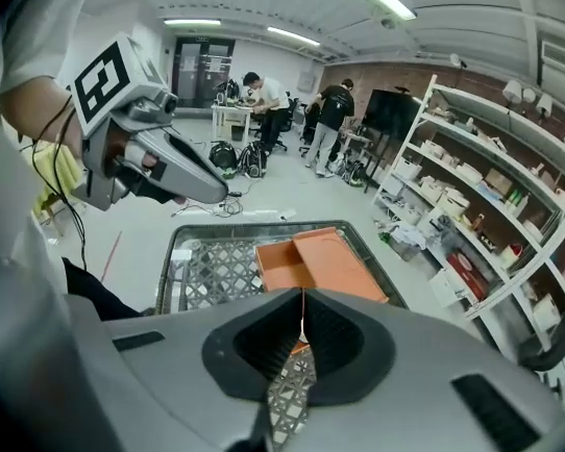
Seen from the camera, the surface at <177, 117> lies at a depth of 3.84m.
Seen from the camera, the box seen at <319, 264> lies at a depth of 0.36m.
Seen from the camera, the surface at <259, 214> lies at a depth of 1.59m.
Seen from the camera, the surface at <403, 115> lies at a depth of 1.60m.
Seen from the camera, the surface at <332, 159> lies at a depth of 2.71m.
